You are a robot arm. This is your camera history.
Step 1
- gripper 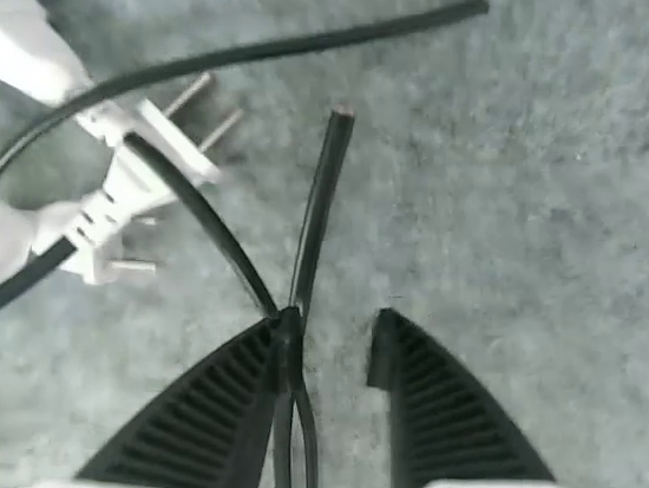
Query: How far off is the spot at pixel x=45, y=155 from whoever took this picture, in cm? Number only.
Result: 15
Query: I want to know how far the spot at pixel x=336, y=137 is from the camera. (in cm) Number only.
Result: 14
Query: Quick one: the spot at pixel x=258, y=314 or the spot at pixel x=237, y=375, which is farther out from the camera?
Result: spot at pixel x=258, y=314
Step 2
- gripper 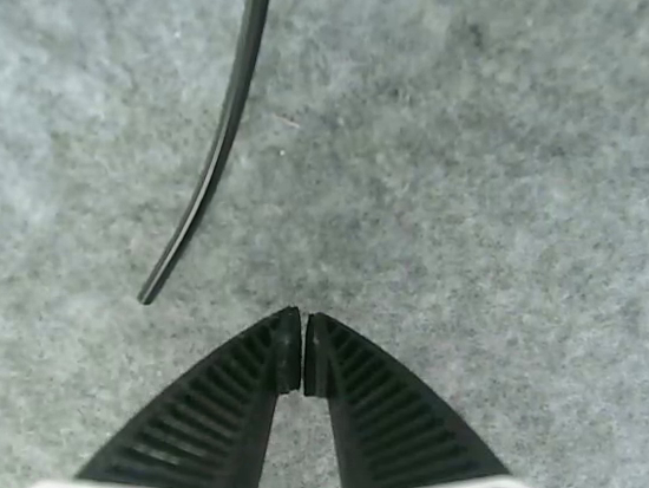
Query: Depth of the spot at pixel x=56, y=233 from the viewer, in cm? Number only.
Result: 12
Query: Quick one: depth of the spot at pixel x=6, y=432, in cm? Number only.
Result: 14
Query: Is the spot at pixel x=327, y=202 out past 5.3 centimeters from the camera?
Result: yep
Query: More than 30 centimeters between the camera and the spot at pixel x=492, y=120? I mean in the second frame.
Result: nope
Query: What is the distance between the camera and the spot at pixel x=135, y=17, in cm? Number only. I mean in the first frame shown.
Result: 14
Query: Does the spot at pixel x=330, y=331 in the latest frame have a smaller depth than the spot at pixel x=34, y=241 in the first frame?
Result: yep
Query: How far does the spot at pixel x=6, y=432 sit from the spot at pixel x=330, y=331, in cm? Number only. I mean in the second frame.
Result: 9
